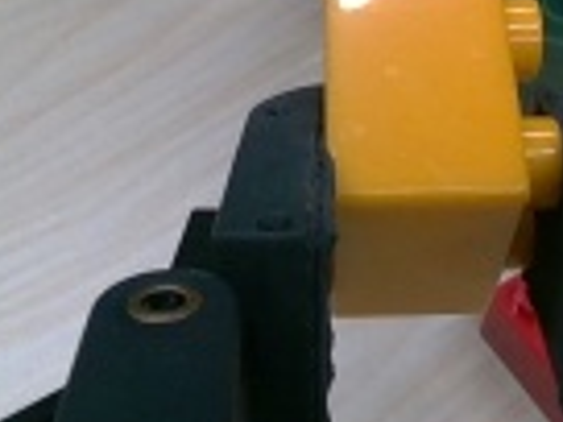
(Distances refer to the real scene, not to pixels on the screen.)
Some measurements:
Between the spot at 502,163 and the spot at 250,72, the distance is 6.9 in.
Measured from the camera, the farther of the spot at 138,93 and the spot at 14,353 is the spot at 138,93.
In the depth comparison of the spot at 250,72 and the spot at 411,88, the closer one is the spot at 411,88.
The photo places the spot at 502,163 at a depth of 3.4 in.
